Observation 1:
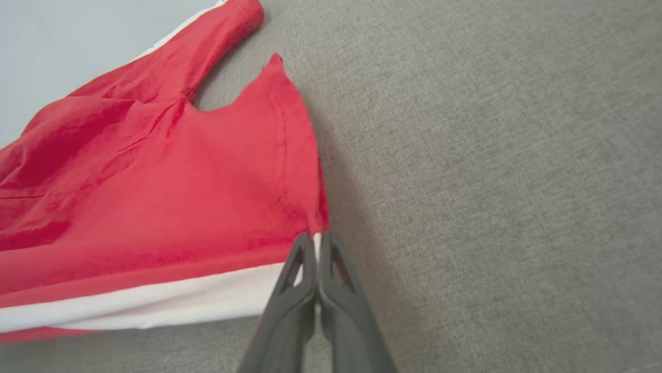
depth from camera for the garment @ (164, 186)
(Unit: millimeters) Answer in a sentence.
From the viewpoint of this photo, the garment @ (164, 186) is 224 mm away.

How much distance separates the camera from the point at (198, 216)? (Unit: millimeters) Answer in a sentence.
The photo places the point at (198, 216) at a depth of 193 mm.

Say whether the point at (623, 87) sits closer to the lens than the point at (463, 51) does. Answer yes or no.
Yes.

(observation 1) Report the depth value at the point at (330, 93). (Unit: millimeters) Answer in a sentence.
The point at (330, 93) is at a depth of 199 mm.

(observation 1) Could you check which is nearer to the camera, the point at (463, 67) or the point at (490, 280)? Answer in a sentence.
Between the point at (490, 280) and the point at (463, 67), the nearer to the camera turns out to be the point at (490, 280).

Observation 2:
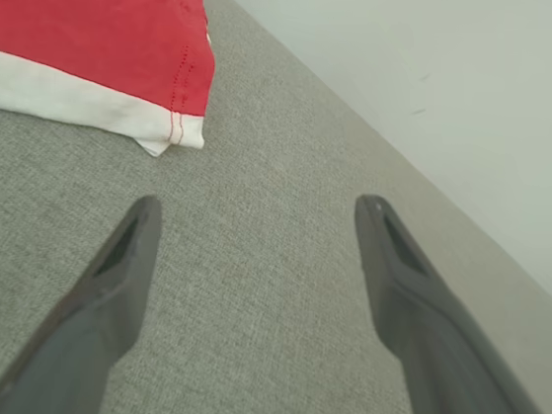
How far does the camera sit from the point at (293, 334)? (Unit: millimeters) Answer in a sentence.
Relative to the camera, the point at (293, 334) sits at a depth of 235 mm.

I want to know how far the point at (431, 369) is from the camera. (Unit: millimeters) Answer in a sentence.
The depth of the point at (431, 369) is 75 mm.

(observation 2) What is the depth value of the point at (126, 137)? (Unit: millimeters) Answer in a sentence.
From the lens, the point at (126, 137) is about 223 mm away.

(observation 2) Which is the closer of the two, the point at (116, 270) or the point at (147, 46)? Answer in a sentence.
In the depth comparison of the point at (116, 270) and the point at (147, 46), the closer one is the point at (116, 270).

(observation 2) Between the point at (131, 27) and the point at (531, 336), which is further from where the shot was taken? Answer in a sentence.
Of the point at (531, 336) and the point at (131, 27), the more distant from the viewpoint is the point at (531, 336).

